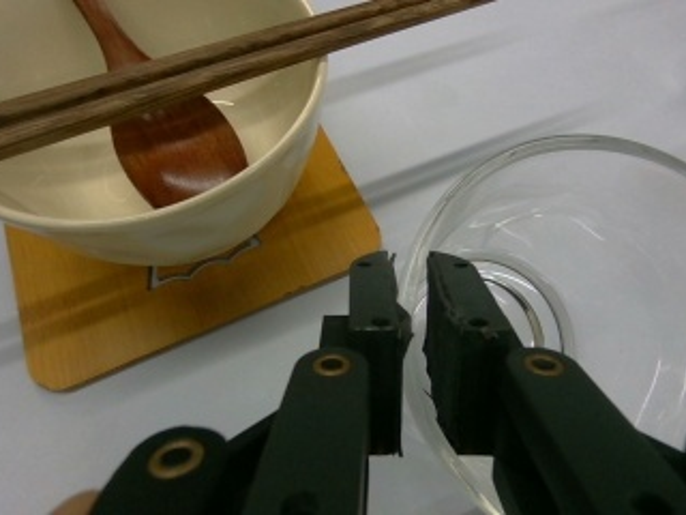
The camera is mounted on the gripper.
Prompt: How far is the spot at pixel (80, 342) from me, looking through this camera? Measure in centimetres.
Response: 17.5 centimetres

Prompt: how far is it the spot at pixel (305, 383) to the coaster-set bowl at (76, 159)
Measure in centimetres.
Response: 16.7 centimetres

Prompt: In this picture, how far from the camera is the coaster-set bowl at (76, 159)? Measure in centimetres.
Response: 19.0 centimetres

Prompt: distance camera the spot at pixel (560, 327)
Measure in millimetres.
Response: 172 millimetres

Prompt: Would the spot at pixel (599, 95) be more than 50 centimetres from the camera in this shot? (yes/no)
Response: no

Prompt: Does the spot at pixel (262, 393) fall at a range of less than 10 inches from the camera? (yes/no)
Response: yes

